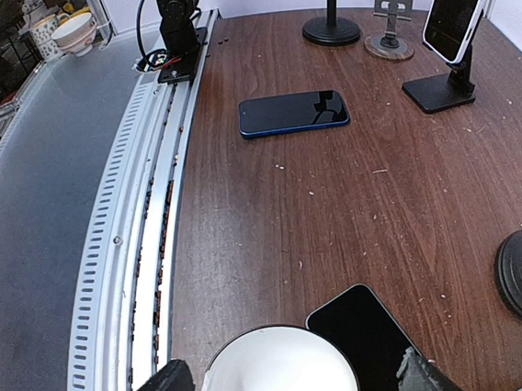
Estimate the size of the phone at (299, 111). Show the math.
Actual size ≈ 14.8 cm
Endpoints: (239, 120), (344, 106)
Size in the image = sqrt((344 - 239)^2 + (120 - 106)^2) = 106 px
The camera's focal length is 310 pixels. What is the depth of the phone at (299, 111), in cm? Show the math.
Distance from the camera = focal length * actual size / size in the image = 310 * 14.8 / 106 = 43.3 cm
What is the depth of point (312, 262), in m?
0.310
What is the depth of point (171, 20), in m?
0.433
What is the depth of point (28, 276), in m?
0.309
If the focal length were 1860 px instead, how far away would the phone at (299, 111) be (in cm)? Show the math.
Distance from the camera = focal length * actual size / size in the image = 1860 * 14.8 / 106 = 259.7 cm
